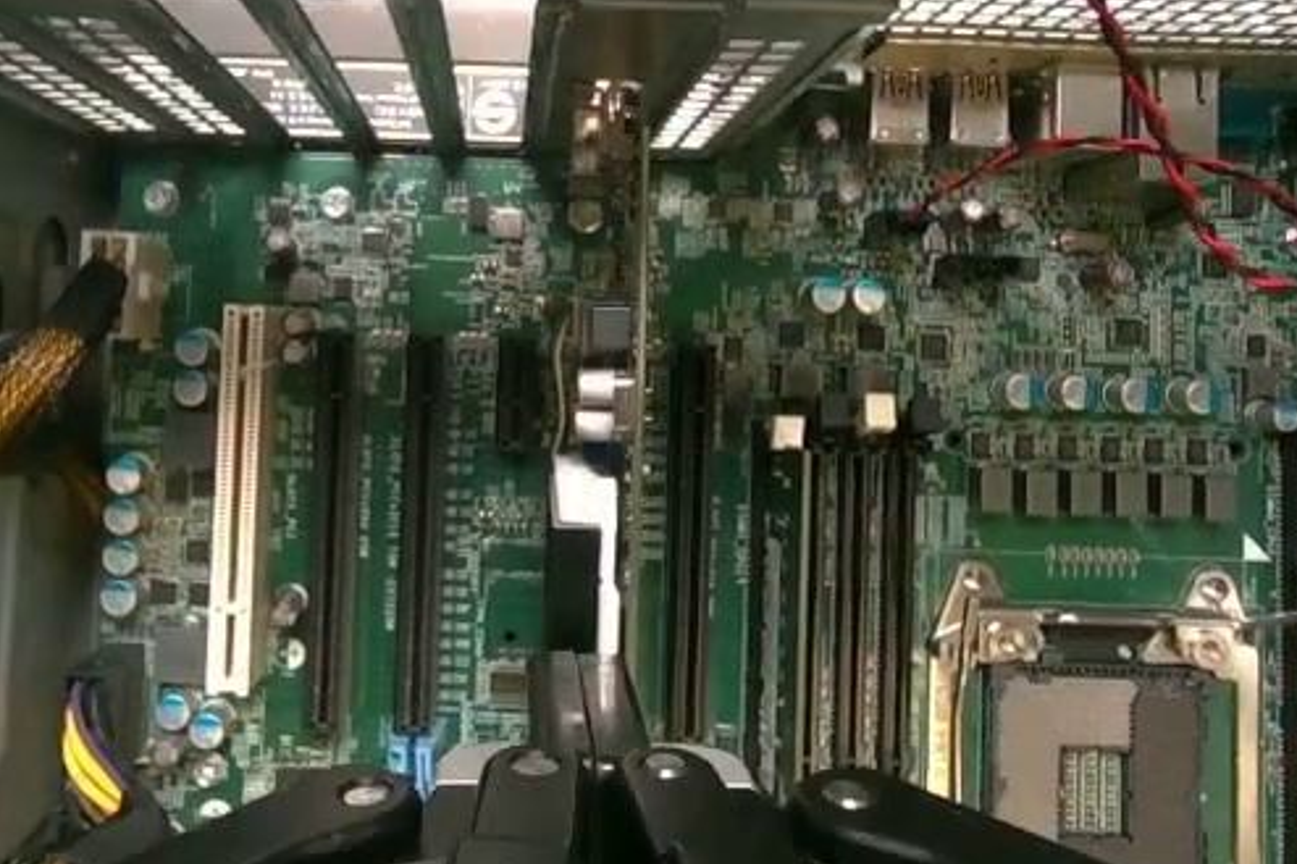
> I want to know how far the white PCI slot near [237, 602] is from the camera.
It's about 228 millimetres away.
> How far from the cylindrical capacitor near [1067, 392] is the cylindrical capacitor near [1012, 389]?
Straight line: 12 millimetres.
